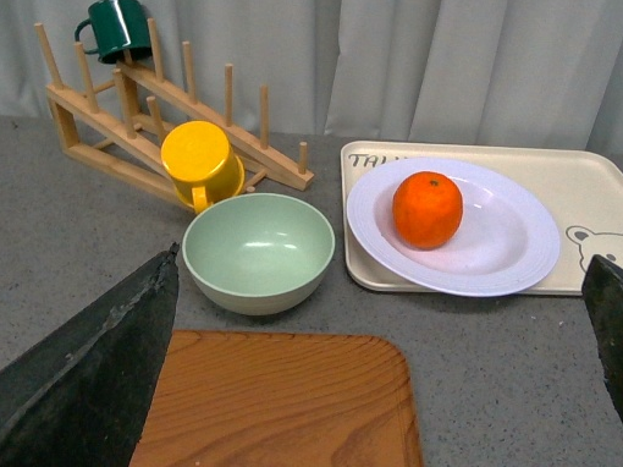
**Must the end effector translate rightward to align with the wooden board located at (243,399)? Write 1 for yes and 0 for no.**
0

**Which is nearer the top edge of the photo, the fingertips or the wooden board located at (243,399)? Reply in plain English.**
The fingertips are nearer the top of the photo than the wooden board located at (243,399).

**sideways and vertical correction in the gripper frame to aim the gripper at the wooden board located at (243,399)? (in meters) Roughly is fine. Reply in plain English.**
The sideways and vertical offset from the gripper's axis to the wooden board located at (243,399) is 0.08 m left and 0.25 m down.

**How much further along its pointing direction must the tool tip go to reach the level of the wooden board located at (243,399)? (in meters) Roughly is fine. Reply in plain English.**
Only counting the approach direction, the wooden board located at (243,399) is forward of the fingertip plane by 0.15 m.

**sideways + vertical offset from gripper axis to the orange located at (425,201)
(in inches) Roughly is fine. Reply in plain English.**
The alignment correction needed for the orange located at (425,201) in the tool frame is 3 in right and 8 in down.

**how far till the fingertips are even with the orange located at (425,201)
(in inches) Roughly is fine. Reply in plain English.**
The forward distance from the fingertips along the gripper's axis to the orange located at (425,201) is 13 in.

